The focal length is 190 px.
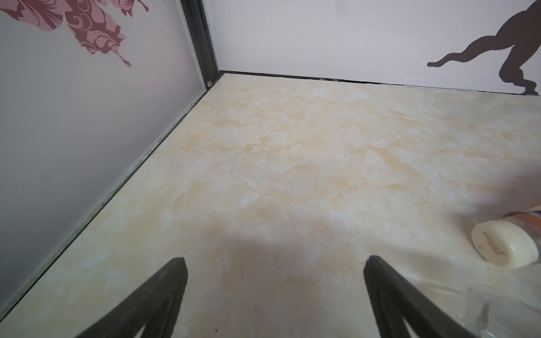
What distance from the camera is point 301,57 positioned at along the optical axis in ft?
1.334

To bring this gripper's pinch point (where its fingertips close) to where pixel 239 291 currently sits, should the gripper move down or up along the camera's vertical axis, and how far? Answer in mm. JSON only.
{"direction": "down", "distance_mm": 48}

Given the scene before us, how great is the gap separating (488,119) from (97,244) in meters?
0.520

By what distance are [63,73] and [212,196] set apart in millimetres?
214

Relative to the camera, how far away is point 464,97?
32.3 cm

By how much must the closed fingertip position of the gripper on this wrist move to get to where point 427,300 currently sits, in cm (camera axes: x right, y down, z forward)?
(5.4, -0.6, -2.9)

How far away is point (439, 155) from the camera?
24.0 cm

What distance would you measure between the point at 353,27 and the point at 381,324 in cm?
41.8

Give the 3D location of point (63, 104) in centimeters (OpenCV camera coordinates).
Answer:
(-24.3, -6.0, 21.7)

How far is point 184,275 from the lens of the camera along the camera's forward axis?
9.6 centimetres

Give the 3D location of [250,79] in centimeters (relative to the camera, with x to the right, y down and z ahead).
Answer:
(-5.0, -16.3, 40.2)

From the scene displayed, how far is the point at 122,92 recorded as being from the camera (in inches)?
10.92

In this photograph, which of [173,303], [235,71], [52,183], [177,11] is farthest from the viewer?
[235,71]

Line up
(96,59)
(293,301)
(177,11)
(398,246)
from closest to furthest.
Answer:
(293,301) → (398,246) → (96,59) → (177,11)

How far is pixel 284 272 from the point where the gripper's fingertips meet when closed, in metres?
0.077

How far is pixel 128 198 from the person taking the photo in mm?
216

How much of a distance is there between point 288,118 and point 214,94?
16.1cm

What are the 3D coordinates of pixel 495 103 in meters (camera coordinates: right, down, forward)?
(0.365, -0.087, 0.308)

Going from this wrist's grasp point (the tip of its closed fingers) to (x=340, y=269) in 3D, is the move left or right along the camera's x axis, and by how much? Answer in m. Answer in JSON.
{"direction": "right", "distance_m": 0.057}

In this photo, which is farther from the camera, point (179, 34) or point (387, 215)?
point (179, 34)

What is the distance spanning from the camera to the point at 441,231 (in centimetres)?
17.7

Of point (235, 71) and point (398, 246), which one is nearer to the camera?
point (398, 246)

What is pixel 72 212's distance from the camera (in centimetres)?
23.6

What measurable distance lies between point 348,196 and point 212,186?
15.5 cm

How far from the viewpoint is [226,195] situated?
8.41 inches

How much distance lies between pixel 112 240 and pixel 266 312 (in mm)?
161

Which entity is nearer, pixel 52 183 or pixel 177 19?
pixel 52 183
